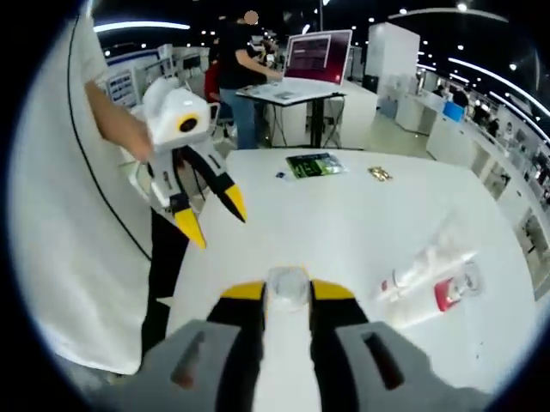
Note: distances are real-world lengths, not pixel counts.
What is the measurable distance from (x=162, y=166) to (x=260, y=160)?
0.37 meters

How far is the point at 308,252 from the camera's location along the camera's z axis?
31.0cm

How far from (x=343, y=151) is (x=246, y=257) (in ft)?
1.52

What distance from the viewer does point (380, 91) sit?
3352 mm

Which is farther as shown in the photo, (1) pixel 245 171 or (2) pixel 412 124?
(2) pixel 412 124

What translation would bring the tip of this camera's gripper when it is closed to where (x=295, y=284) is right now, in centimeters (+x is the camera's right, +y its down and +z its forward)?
(-0.6, 0.0, -1.8)

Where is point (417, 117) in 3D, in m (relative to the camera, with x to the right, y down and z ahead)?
(2.629, -1.704, 2.648)

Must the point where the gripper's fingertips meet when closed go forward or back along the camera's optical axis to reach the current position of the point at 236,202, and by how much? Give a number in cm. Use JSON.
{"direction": "forward", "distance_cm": 9.4}

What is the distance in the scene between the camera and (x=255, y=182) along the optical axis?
45.1 centimetres

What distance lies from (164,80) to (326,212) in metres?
0.37

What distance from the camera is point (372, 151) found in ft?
6.91

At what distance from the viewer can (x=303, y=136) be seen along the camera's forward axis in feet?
6.22

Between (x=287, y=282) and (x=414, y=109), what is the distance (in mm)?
3978

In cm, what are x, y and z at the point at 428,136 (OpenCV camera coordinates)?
(308.7, -142.8, 285.3)

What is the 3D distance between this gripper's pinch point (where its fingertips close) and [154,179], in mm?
183

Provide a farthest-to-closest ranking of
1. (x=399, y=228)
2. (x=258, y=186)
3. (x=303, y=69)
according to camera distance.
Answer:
(x=303, y=69) > (x=258, y=186) > (x=399, y=228)

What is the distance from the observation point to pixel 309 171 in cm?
48.4

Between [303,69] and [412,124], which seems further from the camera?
[412,124]

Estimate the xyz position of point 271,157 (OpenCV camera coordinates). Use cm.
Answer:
(-4.9, -13.4, 54.0)

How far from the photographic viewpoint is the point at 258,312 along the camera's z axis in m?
0.07

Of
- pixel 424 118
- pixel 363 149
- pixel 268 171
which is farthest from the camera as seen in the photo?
pixel 424 118

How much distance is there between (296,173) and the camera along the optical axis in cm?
47.7

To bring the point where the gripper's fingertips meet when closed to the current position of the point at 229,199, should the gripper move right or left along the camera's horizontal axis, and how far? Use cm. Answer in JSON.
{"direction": "left", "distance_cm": 8.4}

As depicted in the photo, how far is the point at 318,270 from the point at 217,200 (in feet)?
0.90

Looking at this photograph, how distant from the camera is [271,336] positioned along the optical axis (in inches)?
8.08

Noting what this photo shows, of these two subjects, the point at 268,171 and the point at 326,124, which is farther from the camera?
the point at 326,124

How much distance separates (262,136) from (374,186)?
1748 mm
